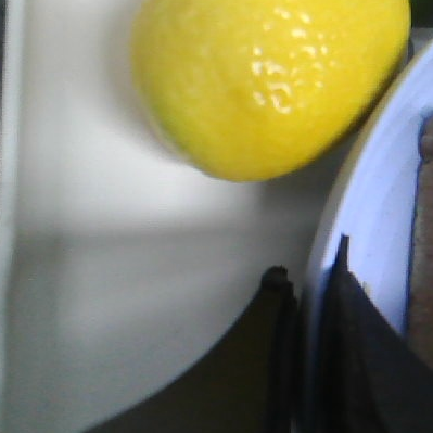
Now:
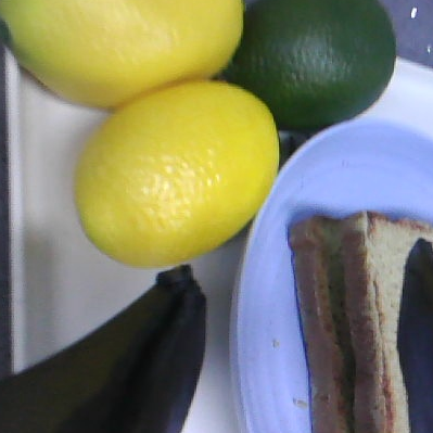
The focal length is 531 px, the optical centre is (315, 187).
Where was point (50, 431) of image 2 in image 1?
on the gripper
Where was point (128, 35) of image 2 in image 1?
out of view
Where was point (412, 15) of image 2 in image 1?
out of view
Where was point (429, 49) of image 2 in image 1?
out of view
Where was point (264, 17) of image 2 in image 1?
out of view
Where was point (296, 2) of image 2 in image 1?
out of view
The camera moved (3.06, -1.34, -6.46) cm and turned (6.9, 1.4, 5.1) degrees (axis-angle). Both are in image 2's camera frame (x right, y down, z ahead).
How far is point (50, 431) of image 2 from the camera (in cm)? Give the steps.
Match in image 1: it moves with the camera, so can't triangulate
Depth ≈ 6.1 cm
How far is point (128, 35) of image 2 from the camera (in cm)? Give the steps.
Match in image 1: out of view, so can't triangulate
Depth ≈ 17.5 cm
